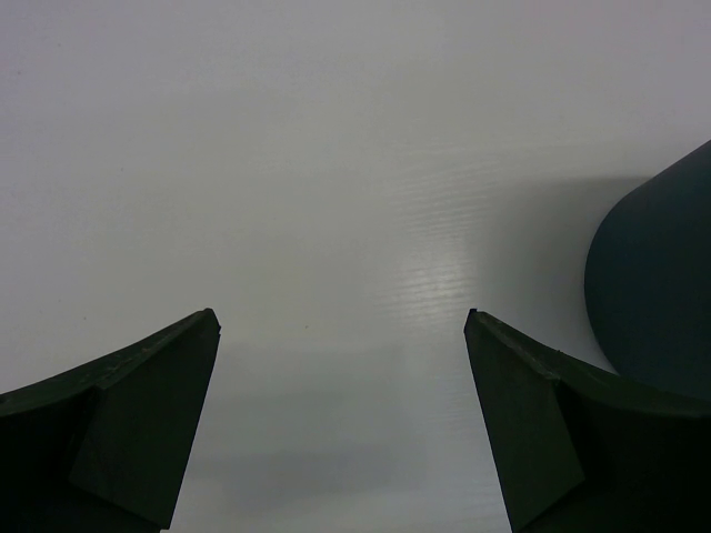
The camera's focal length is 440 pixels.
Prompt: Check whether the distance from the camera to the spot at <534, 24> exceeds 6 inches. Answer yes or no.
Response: yes

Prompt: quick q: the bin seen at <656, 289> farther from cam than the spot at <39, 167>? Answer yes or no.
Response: no

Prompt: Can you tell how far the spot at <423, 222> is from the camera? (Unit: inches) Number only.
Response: 11.0

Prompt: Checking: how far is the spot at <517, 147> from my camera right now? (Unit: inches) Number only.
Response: 11.3

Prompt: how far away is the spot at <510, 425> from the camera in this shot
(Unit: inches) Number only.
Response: 4.3

